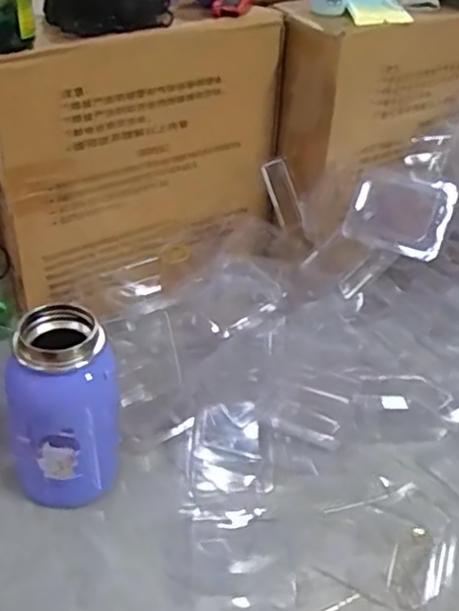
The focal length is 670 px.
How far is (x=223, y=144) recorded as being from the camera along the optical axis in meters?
0.651

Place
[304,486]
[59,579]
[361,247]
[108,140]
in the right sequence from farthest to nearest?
[361,247]
[108,140]
[304,486]
[59,579]

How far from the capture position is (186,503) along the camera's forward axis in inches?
20.08

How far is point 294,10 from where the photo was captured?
638mm

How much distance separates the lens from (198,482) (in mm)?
525

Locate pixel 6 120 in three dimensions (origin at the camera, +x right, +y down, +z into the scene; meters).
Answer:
(-0.177, -0.147, 0.526)

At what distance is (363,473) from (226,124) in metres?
0.341

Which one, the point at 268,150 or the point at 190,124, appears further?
the point at 268,150

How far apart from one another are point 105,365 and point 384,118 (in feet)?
1.333

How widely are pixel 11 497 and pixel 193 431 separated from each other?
0.147 m

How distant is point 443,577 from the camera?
18.36 inches

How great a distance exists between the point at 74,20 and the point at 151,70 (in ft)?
0.242

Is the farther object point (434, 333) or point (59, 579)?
point (434, 333)

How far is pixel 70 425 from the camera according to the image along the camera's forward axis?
0.440 metres

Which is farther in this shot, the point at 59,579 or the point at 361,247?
the point at 361,247

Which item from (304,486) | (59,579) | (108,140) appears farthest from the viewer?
(108,140)

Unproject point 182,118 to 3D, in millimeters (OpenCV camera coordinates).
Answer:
(-44, -172, 612)

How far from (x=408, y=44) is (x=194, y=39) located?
214mm

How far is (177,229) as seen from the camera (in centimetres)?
67.5

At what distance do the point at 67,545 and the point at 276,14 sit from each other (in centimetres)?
48.4

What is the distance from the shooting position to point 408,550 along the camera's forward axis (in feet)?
1.589

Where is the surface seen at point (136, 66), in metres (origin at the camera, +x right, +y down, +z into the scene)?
(-0.078, -0.202, 0.559)

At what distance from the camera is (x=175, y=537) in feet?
1.606
